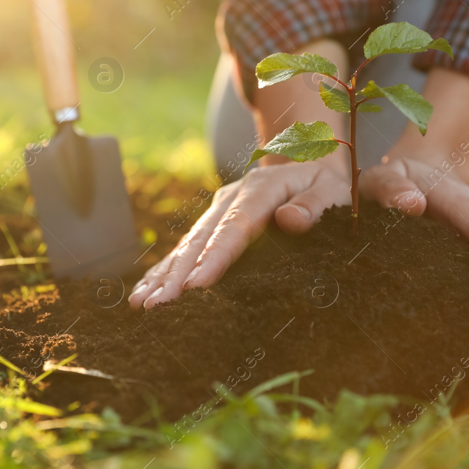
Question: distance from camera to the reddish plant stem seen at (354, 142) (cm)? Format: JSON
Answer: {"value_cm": 33.2}

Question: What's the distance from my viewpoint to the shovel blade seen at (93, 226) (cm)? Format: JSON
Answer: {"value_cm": 51.9}

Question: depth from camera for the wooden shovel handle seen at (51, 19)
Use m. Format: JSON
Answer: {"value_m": 0.543}

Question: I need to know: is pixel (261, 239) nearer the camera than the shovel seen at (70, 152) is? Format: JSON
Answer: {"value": true}

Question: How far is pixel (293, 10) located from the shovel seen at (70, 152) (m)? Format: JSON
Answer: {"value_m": 0.220}

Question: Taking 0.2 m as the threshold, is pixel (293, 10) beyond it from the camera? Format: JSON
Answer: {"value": true}

